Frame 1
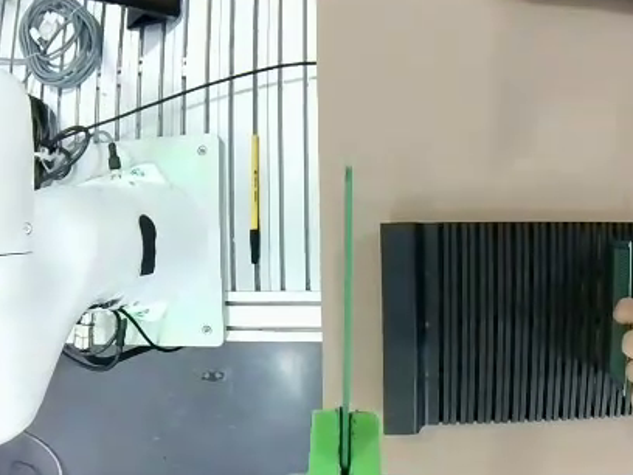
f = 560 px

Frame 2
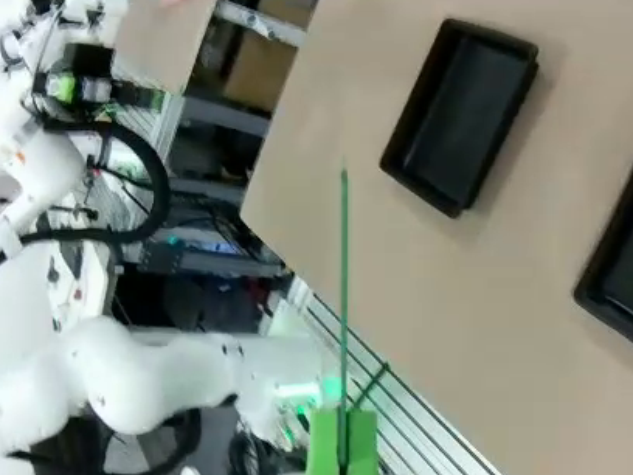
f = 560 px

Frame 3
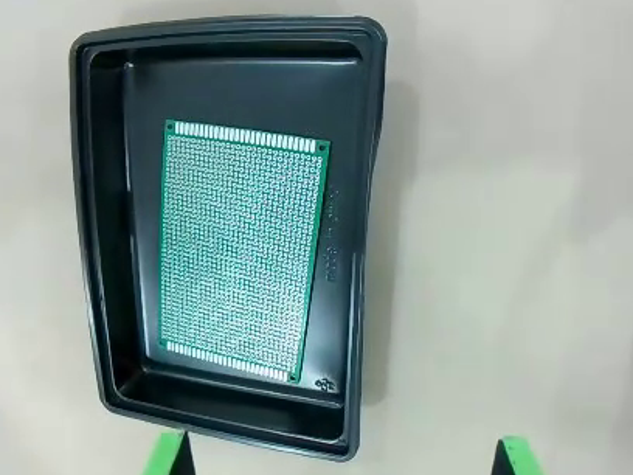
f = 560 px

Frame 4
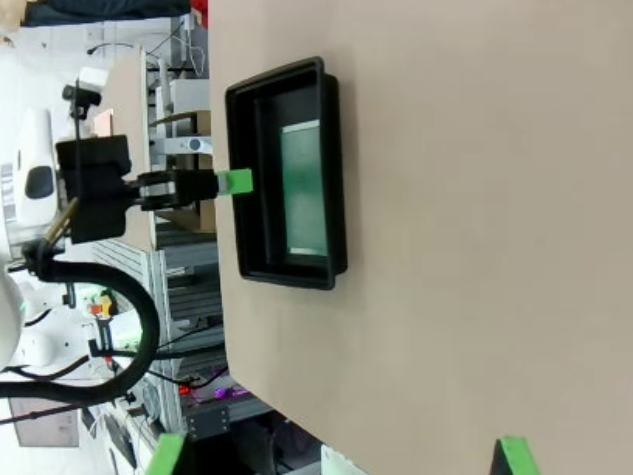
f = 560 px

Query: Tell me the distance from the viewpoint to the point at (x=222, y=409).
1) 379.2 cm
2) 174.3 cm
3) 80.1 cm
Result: 2) 174.3 cm
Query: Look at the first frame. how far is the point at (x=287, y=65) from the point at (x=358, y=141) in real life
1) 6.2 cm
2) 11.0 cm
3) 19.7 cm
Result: 3) 19.7 cm
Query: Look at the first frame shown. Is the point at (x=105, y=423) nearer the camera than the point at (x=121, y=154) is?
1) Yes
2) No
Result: 2) No
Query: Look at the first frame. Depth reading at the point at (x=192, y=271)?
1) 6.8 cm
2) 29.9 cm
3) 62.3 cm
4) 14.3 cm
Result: 3) 62.3 cm
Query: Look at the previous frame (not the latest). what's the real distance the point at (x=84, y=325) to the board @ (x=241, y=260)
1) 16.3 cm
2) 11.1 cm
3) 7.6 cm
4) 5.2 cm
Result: 2) 11.1 cm
